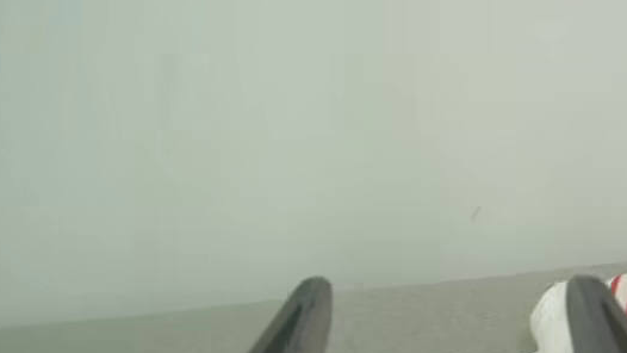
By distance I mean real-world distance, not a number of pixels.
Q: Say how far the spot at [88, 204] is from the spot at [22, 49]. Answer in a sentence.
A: Taking depth into account, the spot at [88, 204] and the spot at [22, 49] are 12.5 cm apart.
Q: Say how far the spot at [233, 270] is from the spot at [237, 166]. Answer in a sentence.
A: Taking depth into account, the spot at [233, 270] and the spot at [237, 166] are 9.9 cm apart.
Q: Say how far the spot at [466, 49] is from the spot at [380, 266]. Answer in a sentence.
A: Taking depth into account, the spot at [466, 49] and the spot at [380, 266] are 22.1 cm apart.
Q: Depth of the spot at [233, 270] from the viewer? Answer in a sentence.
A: The picture puts the spot at [233, 270] at a depth of 56.0 cm.
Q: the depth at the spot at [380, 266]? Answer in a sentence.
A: The z-distance from the camera to the spot at [380, 266] is 57.5 cm.
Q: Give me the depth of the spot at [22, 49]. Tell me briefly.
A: The spot at [22, 49] sits 49.8 cm from the camera.
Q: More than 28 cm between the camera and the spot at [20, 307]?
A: Yep.
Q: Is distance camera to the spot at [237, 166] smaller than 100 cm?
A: Yep.
